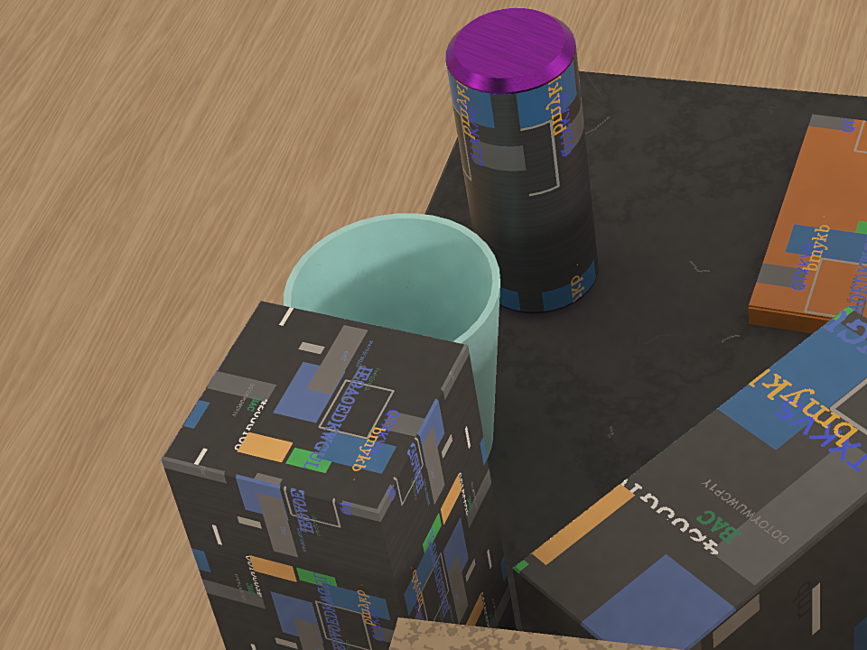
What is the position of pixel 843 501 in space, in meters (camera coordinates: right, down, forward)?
(0.138, 0.059, 0.704)

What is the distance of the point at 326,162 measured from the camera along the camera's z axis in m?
2.335

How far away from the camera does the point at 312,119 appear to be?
2390 mm

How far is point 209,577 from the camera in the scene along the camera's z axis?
67.6 cm

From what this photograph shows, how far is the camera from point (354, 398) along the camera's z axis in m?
0.642

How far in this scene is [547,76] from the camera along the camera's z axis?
32.81 inches

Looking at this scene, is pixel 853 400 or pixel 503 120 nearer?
pixel 853 400

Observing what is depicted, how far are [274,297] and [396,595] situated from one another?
5.149 ft

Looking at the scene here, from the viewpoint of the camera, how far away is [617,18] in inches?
96.35

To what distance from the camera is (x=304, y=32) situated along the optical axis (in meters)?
2.505

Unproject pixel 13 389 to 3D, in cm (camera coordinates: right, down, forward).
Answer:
(-43.1, 6.6, 215.2)

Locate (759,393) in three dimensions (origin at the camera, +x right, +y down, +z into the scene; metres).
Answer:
(0.115, 0.024, 0.742)

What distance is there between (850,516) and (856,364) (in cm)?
6.8

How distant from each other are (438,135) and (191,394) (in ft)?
1.442

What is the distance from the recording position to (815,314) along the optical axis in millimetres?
890

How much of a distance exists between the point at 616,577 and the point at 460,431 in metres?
0.079

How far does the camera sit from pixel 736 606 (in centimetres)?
68.0

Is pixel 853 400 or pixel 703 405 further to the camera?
pixel 703 405

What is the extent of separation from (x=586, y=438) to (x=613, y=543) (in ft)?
0.561

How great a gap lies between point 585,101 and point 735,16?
1.447 meters
